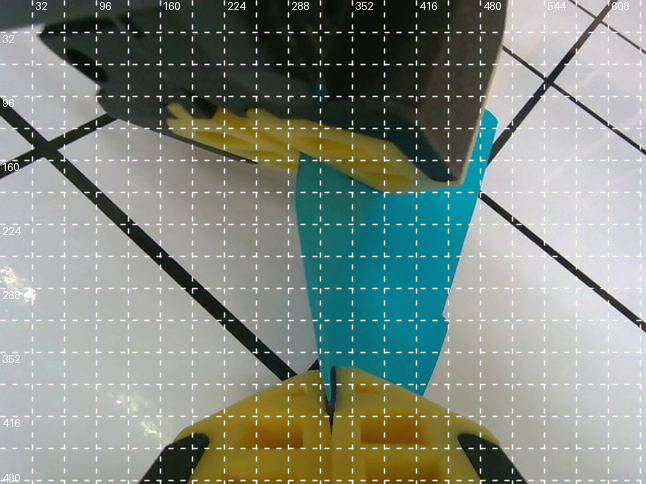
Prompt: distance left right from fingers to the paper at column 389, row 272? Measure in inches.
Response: Right 0.7 inches

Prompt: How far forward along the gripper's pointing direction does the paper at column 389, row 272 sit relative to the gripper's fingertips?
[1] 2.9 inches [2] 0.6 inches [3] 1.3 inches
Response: 3

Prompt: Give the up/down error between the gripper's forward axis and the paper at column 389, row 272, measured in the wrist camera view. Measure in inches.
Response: Up 0.5 inches

